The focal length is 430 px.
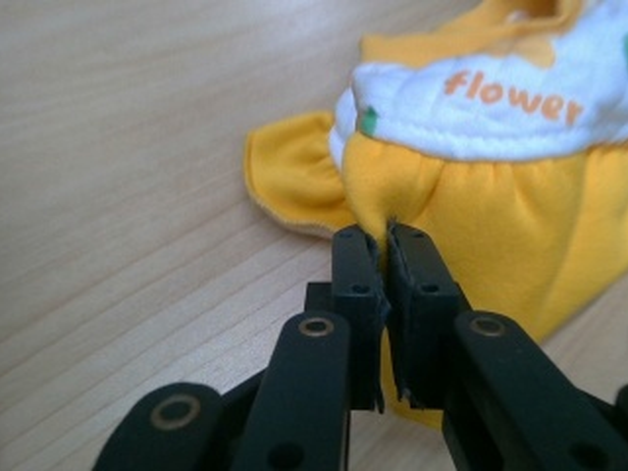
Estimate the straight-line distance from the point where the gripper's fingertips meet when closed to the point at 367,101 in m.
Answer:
0.043

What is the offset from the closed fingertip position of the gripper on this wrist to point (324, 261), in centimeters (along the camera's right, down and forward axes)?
(-1.1, 0.3, 4.1)

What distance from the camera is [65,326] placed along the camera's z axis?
142mm

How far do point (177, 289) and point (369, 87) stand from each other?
0.300ft

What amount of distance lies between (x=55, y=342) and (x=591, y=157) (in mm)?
166

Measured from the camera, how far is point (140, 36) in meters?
0.198

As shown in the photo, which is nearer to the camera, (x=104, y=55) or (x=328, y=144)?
(x=328, y=144)

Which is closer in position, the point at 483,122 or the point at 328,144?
the point at 483,122

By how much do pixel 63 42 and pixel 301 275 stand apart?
15.5 cm

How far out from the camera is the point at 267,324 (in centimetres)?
14.3

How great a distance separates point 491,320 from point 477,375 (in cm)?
1.4

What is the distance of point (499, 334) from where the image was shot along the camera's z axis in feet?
0.222

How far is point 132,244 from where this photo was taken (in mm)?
154

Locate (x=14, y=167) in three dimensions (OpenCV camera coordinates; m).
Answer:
(-0.115, -0.026, 0.167)

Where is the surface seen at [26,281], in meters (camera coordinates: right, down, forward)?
(-0.098, 0.016, 0.148)

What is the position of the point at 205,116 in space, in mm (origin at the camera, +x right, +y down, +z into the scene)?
(-45, -50, 179)

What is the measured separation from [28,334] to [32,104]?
9.8cm

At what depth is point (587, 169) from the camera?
0.102 meters

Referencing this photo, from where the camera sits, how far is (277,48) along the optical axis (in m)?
0.197

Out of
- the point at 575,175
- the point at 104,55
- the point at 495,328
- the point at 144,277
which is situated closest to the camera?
the point at 495,328

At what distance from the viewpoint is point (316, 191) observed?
15.3cm

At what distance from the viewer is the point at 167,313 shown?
0.144 meters

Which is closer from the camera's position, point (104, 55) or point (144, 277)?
point (144, 277)

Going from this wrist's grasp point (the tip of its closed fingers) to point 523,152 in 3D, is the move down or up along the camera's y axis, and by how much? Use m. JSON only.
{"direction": "up", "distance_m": 0.025}

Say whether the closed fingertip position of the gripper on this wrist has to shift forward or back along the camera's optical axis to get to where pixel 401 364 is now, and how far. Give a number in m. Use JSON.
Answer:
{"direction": "back", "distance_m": 0.031}

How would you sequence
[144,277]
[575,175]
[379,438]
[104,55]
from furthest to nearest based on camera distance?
[104,55] → [144,277] → [379,438] → [575,175]

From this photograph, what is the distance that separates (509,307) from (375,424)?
2.28 inches
